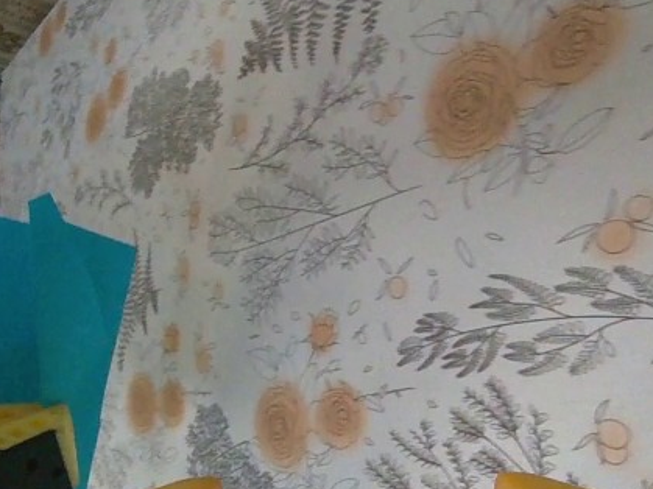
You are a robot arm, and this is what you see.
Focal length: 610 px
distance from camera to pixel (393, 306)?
Around 24.8 cm.

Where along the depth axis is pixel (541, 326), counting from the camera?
Approximately 19.9 cm.

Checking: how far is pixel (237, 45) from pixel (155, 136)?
10.1 cm

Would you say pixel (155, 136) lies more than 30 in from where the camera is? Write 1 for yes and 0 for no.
0

